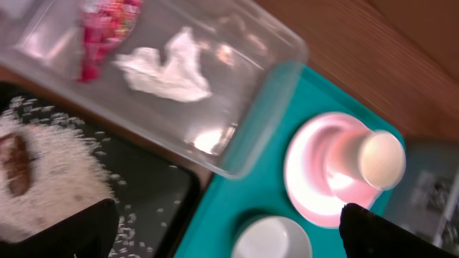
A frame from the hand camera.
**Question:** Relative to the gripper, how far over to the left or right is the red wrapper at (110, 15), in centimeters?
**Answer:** 14.8 centimeters left

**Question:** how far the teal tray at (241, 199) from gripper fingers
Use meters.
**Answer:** 0.273 meters

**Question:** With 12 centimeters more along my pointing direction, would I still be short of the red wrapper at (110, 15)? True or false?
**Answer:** true

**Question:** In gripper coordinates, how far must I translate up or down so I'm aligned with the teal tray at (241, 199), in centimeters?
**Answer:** 18.1 centimeters down

